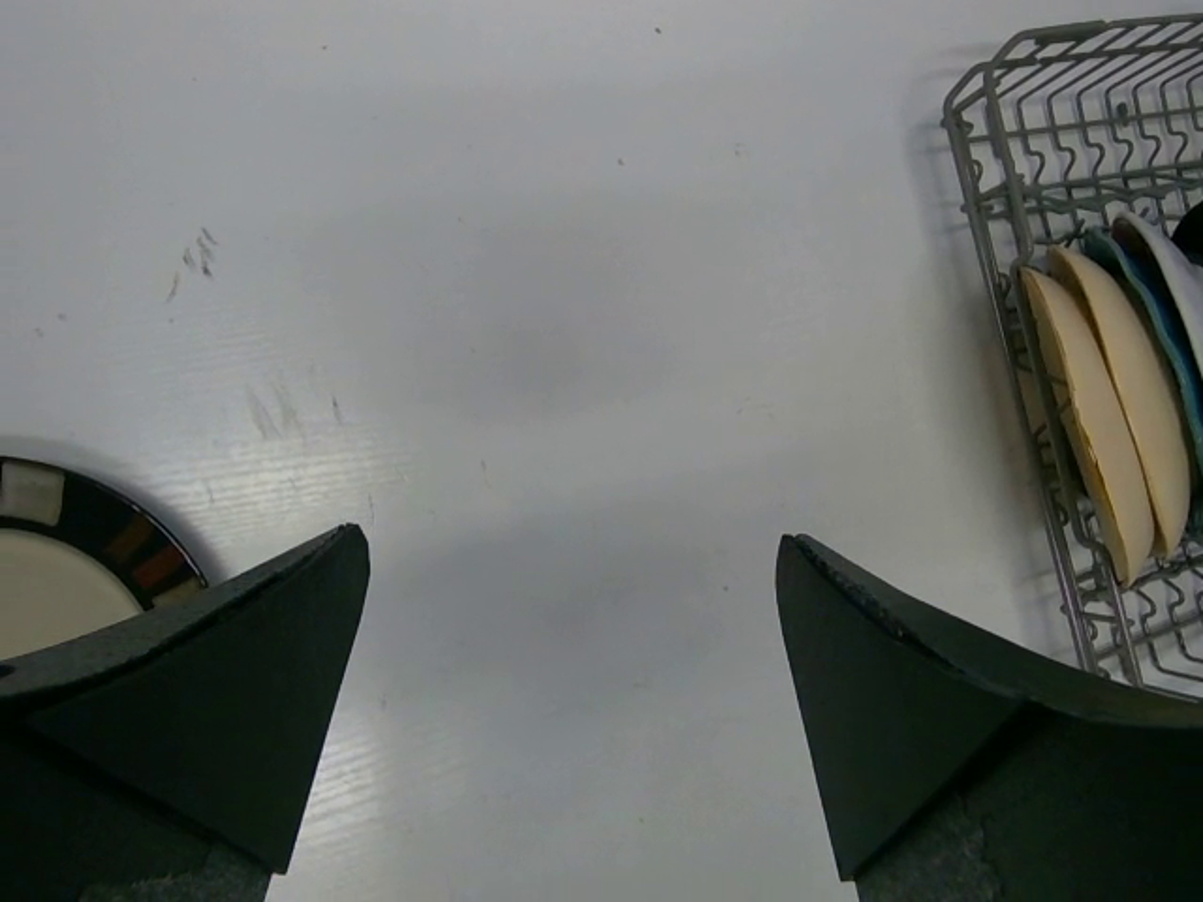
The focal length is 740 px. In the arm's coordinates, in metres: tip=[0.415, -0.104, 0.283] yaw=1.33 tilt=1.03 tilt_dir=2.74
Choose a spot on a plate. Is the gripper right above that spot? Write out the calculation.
Plate: pixel (1113, 478)
Spot straight below the gripper: (458, 546)
Gap right in the image: about 0.305 m
Gap up in the image: about 0.038 m
Image right, in the arm's axes = (cos(yaw), sin(yaw)) = (cos(1.33), sin(1.33)) = (0.238, 0.971)
Image up, in the arm's axes = (-sin(yaw), cos(yaw)) = (-0.971, 0.238)
Move = gap right * image right + gap up * image up = 0.305 * (0.238, 0.971) + 0.038 * (-0.971, 0.238) = (0.036, 0.305) m
Target = tip + move = (0.415, -0.104) + (0.036, 0.305) = (0.451, 0.201) m
Length of the move = sqrt(0.036^2 + 0.305^2) = 0.307 m
Lined up (within 0.02 m)? 0.307 >= 0.02, so no
